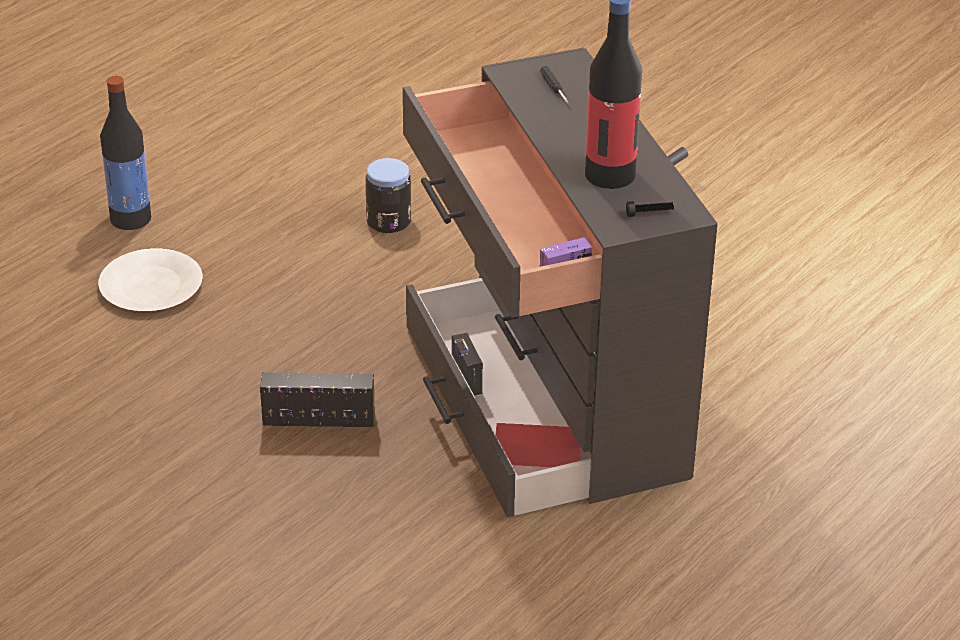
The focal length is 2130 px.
**Can you tell how far the plate @ column 150, row 279 is from the camera?
A: 5.98 m B: 3.82 m**
B

**How far is the bottle @ column 124, row 163 located from the box @ column 468, row 362?
A: 0.78 m B: 2.12 m C: 1.29 m**
A

**How far from the camera would you say the spot at pixel column 829, row 423 is?
A: 1.61 m B: 3.54 m C: 7.77 m**
B

**Would you say the spot at pixel column 622, row 318 or the bottle @ column 124, row 163 is farther from the camera?
A: the spot at pixel column 622, row 318 B: the bottle @ column 124, row 163**
B

**Could you tell me how far apart the spot at pixel column 622, row 318 and the bolt @ column 646, row 207 really are?
A: 1.17 m B: 0.62 m C: 0.17 m D: 0.32 m**
C

